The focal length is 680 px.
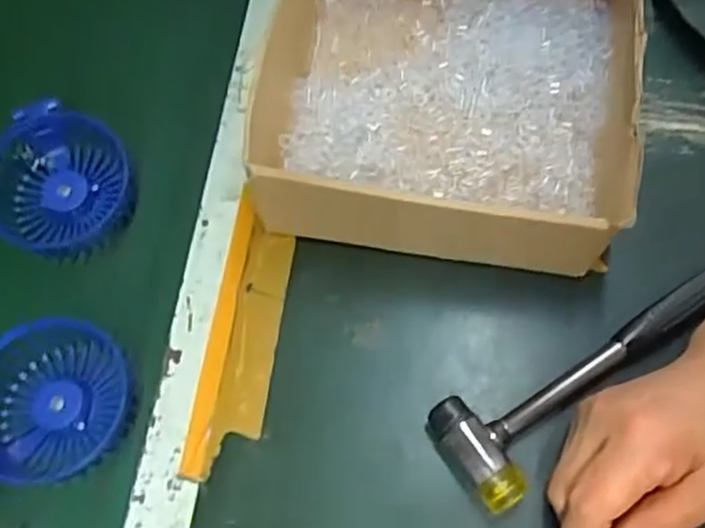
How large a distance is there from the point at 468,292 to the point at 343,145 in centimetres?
11.7

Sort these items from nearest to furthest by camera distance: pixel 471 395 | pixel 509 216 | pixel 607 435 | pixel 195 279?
pixel 607 435
pixel 509 216
pixel 471 395
pixel 195 279

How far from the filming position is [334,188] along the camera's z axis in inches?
13.92

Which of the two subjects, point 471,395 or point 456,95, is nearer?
point 471,395

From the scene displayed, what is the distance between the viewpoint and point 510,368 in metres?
0.386

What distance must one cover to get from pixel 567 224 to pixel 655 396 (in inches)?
3.80

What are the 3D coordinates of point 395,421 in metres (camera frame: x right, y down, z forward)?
(0.024, 0.088, 0.376)

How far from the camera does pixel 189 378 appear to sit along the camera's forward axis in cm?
39.4

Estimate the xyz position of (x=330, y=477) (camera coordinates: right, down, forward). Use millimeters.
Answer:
(-12, 115, 364)

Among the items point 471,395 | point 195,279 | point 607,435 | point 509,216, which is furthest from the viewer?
point 195,279

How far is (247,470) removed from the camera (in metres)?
0.365

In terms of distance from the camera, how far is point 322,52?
0.454 m

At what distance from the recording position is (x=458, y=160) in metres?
0.425

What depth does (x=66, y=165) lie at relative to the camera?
1.535 feet

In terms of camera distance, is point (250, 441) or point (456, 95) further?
point (456, 95)

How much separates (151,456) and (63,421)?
56 mm

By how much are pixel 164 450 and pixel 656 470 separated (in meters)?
0.253

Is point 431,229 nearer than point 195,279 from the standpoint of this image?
Yes

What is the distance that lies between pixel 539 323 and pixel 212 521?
21.0 centimetres

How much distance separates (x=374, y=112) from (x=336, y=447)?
0.203m

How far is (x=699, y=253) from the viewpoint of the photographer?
0.416 metres

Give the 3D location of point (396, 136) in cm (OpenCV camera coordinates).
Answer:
(2.8, -7.9, 42.9)

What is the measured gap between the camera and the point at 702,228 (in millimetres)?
421
